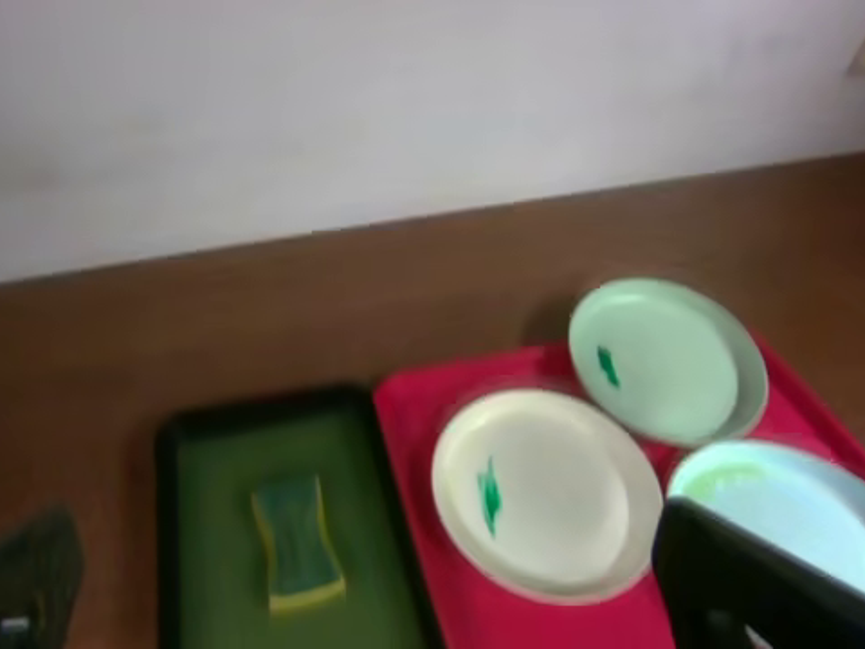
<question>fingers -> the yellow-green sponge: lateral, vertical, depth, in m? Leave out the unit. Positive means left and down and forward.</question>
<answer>[0.047, 0.278, 0.227]</answer>
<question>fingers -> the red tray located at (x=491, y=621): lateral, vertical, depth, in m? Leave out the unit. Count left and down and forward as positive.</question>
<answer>[-0.087, 0.308, 0.216]</answer>
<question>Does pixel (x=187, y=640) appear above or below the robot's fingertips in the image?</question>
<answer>Below</answer>
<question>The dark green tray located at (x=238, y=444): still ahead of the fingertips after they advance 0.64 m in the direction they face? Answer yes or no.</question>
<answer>No</answer>
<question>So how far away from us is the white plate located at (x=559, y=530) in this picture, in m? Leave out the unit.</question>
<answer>0.470</answer>
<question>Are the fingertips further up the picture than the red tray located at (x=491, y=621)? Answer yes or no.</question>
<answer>Yes</answer>
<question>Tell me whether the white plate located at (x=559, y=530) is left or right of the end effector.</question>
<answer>right</answer>
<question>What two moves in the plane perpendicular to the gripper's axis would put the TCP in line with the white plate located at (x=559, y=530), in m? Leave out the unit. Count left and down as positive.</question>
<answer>[-0.151, 0.283]</answer>
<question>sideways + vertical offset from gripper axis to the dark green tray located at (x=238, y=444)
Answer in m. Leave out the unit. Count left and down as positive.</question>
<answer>[0.119, 0.251]</answer>
